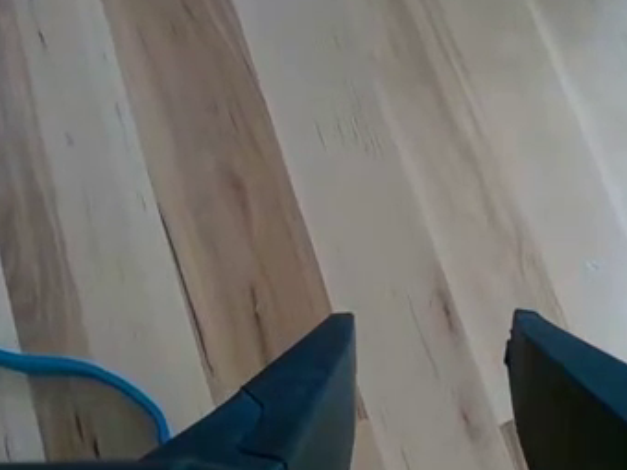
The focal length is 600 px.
<question>What is the distance between the camera and the surface at column 454, row 410? [centimetres] No need to be exact.</question>
<answer>roughly 20 centimeters</answer>
<question>How far do you reckon the surface at column 295, row 35 is from the surface at column 185, row 343? [centimetres] No need to be exact.</question>
<answer>roughly 12 centimeters</answer>
<question>What depth would a depth sensor at the camera report for the surface at column 176, row 126? [centimetres] No need to be exact.</question>
<answer>roughly 20 centimeters</answer>
<question>In this image, is the surface at column 117, row 148 over 50 centimeters away from the camera?</question>
<answer>no</answer>
<question>Could you estimate how far the surface at column 489, row 183 is from the camera? [centimetres] No need to be exact.</question>
<answer>roughly 23 centimeters</answer>
<question>does the surface at column 283, row 411 exceed 4.2 centimeters in distance from the camera</question>
<answer>yes</answer>
